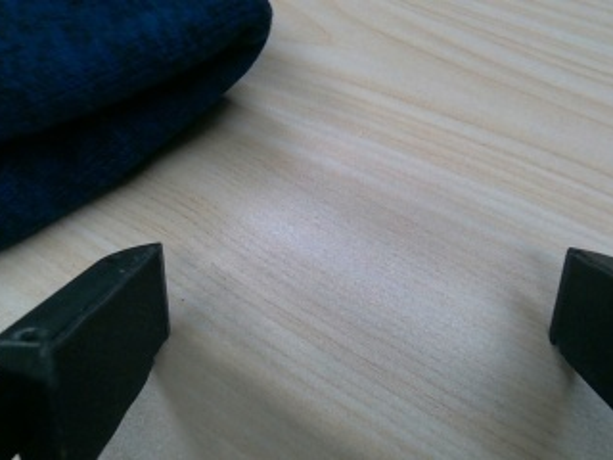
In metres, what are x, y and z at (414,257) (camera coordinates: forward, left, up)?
(0.108, -0.028, -0.007)

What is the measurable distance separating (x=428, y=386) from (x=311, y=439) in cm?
2.9

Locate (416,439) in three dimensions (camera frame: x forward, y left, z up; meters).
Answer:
(0.089, -0.024, -0.046)

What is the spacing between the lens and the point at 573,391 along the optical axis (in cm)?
9.3

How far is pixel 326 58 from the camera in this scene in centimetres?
14.2

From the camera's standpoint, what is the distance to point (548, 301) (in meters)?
0.102

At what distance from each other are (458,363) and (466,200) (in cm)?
4.5

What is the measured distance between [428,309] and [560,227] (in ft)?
0.148

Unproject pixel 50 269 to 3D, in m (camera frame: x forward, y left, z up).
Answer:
(0.108, 0.066, -0.010)

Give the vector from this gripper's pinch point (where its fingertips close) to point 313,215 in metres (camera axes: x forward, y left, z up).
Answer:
(0.003, 0.010, 0.010)

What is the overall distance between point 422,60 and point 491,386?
0.105m

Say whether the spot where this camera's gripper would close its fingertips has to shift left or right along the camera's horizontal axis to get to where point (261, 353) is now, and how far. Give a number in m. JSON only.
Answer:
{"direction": "left", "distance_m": 0.022}

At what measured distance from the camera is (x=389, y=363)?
0.317 feet

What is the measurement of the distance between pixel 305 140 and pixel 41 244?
0.078 m

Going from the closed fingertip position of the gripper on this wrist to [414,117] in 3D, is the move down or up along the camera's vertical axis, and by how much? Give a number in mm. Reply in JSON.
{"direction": "up", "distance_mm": 42}

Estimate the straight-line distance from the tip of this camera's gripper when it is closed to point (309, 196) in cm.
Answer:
2.0

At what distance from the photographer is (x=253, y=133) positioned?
0.128m

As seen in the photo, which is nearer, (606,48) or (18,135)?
(18,135)

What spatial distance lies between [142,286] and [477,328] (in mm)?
76

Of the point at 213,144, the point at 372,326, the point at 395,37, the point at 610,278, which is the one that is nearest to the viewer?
the point at 610,278

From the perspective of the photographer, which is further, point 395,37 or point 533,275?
point 395,37

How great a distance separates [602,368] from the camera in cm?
7.1

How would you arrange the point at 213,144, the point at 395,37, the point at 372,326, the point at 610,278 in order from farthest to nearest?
the point at 395,37 → the point at 213,144 → the point at 372,326 → the point at 610,278

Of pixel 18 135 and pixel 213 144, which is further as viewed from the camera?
pixel 213 144

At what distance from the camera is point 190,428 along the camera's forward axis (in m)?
0.091

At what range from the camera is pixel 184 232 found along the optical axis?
113 mm

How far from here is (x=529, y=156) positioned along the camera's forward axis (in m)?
0.122
